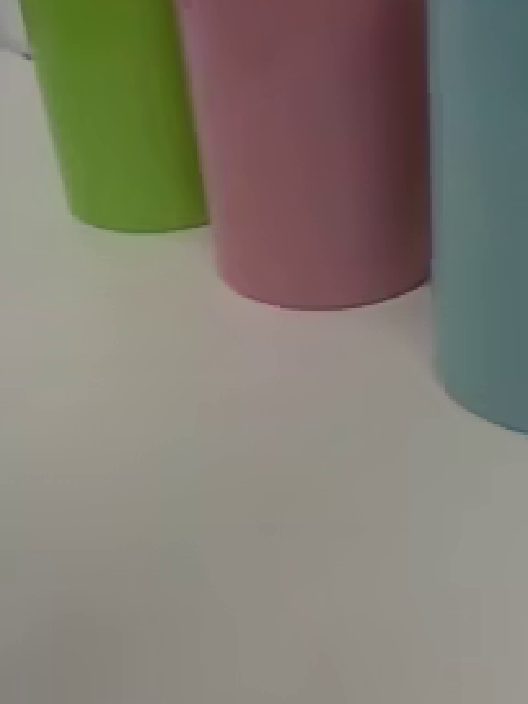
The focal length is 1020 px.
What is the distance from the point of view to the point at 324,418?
53.1 cm

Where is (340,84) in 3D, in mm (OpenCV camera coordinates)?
(42, -143, 557)

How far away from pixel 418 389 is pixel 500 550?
0.427ft

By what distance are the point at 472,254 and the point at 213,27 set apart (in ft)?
0.647

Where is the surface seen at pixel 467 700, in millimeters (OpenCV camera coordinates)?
(76, 131, 367)

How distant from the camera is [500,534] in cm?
44.3

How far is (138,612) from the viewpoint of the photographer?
424mm

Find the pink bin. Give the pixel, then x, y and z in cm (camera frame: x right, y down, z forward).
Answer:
(309, 89), at (2.5, -14.0, 55.9)

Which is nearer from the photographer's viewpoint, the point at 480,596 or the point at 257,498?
the point at 480,596

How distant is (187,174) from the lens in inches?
28.36

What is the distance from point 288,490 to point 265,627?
0.286 feet

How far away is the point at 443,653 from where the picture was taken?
0.387m

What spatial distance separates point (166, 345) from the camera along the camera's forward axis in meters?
0.606

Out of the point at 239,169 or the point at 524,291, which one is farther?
the point at 239,169

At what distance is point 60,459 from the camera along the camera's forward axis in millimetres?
519

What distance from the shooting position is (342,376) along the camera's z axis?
1.849 feet

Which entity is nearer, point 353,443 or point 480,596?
point 480,596

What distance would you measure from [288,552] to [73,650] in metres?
0.099
